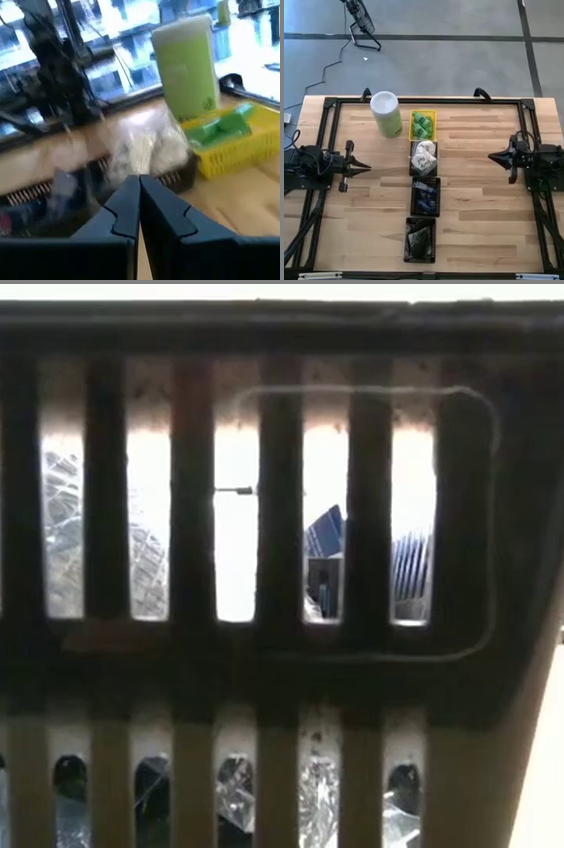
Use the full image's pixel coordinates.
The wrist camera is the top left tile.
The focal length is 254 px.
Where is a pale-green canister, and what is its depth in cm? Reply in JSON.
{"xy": [186, 66], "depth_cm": 44.3}
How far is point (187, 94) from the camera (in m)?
0.469
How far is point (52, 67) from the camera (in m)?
0.560
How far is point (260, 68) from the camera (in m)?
3.259
